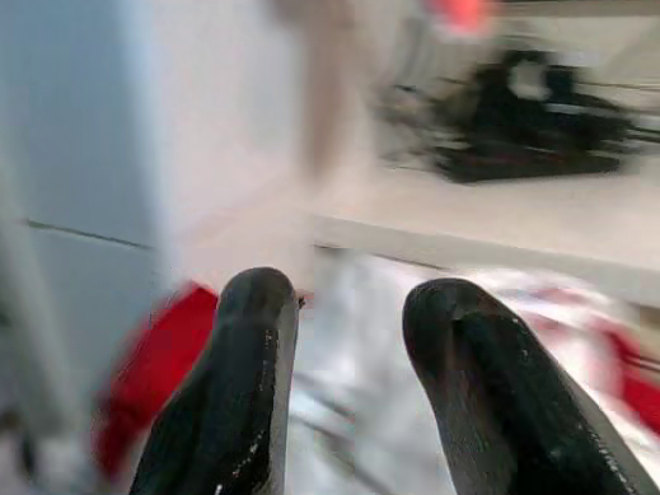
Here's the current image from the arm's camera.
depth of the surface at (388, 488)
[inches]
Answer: 6.0 inches
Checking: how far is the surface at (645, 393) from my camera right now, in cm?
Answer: 23.4 centimeters
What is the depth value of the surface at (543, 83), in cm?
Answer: 80.7 centimeters
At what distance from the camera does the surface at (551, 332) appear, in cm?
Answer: 22.4 centimeters
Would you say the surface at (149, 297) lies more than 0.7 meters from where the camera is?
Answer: no
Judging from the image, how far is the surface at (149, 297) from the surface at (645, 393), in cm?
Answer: 28.1 centimeters
